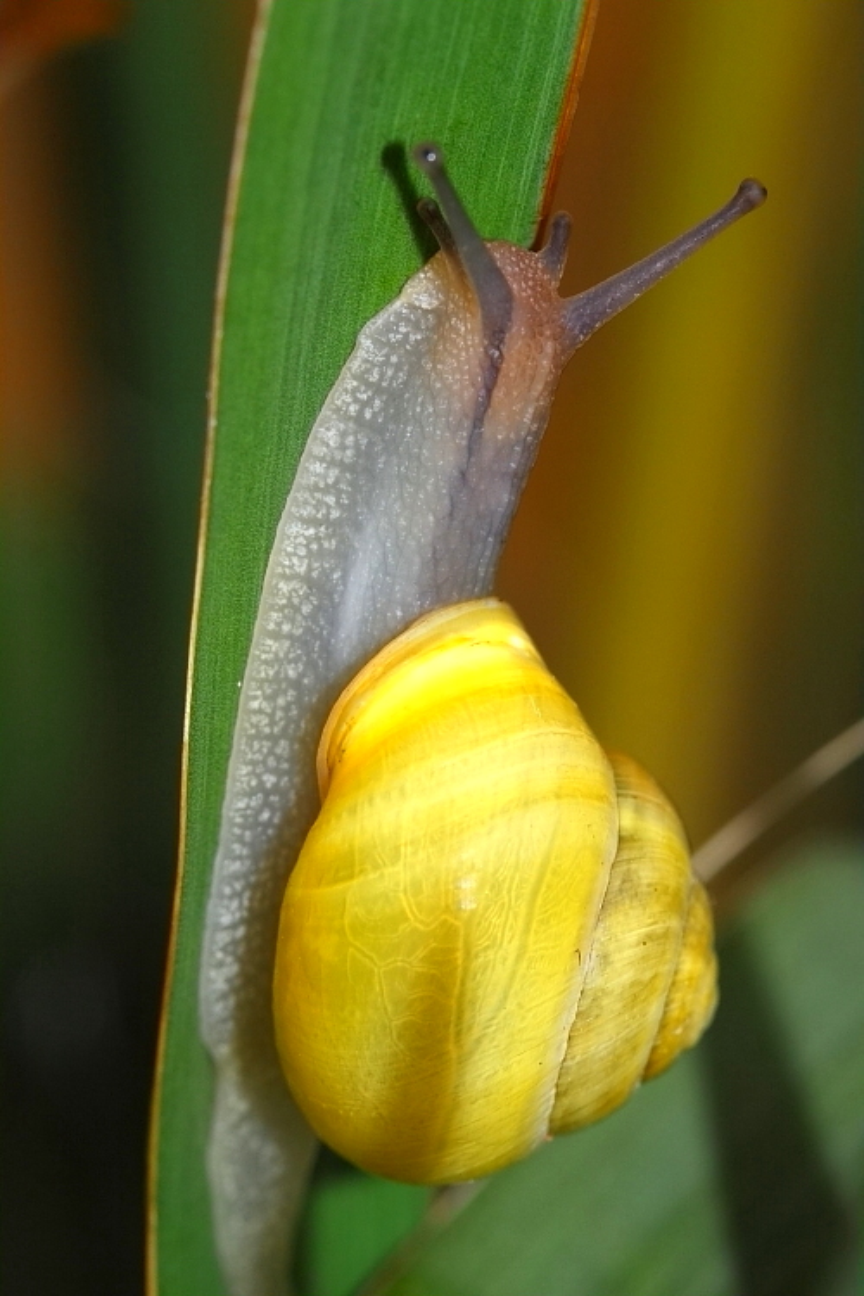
the spiral shell at 477,914 camera distance (metres) ... 0.053
measured distance the spiral shell at 477,914 to the point at 434,838 (metres) ... 0.003
the point at 420,1013 observed depth (metres) ... 0.054
the point at 420,1013 ↔ the point at 446,693 distance (metres) ... 0.011
